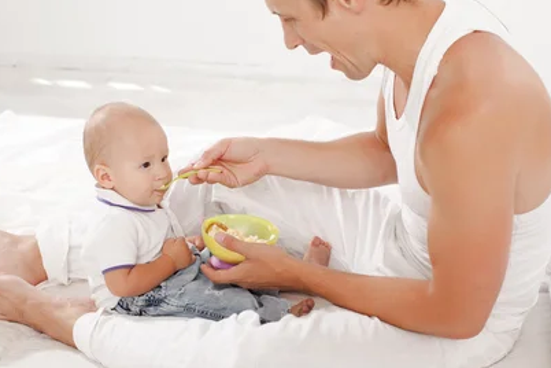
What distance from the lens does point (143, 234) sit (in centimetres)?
172

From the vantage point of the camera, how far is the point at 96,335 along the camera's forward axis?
1.58m

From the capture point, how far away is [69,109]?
11.5 feet

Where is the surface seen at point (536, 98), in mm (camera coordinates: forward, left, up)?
(1320, -390, 128)

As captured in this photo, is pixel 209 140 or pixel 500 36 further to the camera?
pixel 209 140

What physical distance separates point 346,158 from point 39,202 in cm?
78

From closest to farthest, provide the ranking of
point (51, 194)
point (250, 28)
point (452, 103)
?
point (452, 103) → point (51, 194) → point (250, 28)

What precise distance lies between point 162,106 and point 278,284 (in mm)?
1929

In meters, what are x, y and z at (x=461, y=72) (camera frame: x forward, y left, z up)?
(1.34, -0.28, 0.17)

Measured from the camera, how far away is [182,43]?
375cm

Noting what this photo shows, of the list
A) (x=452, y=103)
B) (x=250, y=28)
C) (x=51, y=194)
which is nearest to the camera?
(x=452, y=103)

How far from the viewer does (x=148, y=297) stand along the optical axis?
1.68m

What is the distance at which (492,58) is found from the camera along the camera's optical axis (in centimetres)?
134

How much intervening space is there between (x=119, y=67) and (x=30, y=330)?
90.4 inches

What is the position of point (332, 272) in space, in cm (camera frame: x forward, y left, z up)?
(160, -10, -16)

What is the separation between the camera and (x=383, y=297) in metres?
1.50

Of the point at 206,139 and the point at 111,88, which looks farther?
the point at 111,88

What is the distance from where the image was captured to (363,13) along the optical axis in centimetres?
141

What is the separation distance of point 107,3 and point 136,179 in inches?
87.2

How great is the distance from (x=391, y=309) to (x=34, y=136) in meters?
1.39

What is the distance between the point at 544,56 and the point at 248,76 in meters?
1.19

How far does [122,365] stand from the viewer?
60.1 inches

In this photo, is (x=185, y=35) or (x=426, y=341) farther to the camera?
(x=185, y=35)
